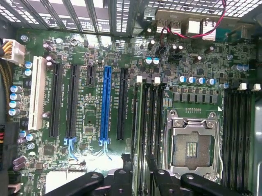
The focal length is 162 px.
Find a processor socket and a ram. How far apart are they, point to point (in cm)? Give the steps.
Processor socket: at (192, 145), depth ≈ 21.1 cm
Ram: at (139, 122), depth ≈ 20.7 cm
Offset in the image plane ≈ 7.7 cm
Depth offset = 21.1 − 20.7 = 0.4 cm
Distance = √(offset in the image plane² + depth offset²) = √(7.7² + 0.4²) = 7.7 cm
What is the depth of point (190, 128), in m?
0.208
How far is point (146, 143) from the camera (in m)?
0.207
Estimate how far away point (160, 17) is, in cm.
19.0
